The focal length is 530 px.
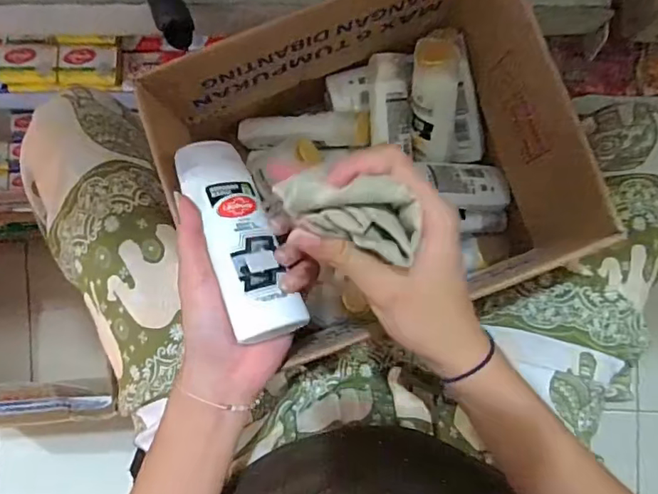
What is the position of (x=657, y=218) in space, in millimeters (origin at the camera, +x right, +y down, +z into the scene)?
(285, -24, 488)

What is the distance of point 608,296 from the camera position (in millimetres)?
450

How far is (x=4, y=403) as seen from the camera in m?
0.714

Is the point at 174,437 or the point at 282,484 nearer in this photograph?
the point at 174,437

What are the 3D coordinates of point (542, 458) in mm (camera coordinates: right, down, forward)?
(114, 115, 292)

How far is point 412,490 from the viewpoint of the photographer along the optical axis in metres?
0.351

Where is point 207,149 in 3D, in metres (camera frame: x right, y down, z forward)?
(-0.083, -0.065, 0.355)

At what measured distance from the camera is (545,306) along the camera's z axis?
0.460 m

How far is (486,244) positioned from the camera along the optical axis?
1.775 ft

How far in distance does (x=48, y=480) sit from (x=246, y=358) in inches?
38.52

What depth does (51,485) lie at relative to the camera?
3.370 ft

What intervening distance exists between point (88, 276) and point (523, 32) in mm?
385

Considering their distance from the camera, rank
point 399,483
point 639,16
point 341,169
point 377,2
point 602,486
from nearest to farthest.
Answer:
point 341,169 → point 602,486 → point 399,483 → point 377,2 → point 639,16

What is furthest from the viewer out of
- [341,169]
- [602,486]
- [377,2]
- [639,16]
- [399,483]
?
[639,16]

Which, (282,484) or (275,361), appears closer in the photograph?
(275,361)

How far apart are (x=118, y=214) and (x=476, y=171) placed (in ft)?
1.057

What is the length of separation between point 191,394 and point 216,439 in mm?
33

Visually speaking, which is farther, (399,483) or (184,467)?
(399,483)

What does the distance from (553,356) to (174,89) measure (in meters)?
0.366

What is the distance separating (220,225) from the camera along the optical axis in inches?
12.52

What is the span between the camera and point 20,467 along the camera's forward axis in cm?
100.3

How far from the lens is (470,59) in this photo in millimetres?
468

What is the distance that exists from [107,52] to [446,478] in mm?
629
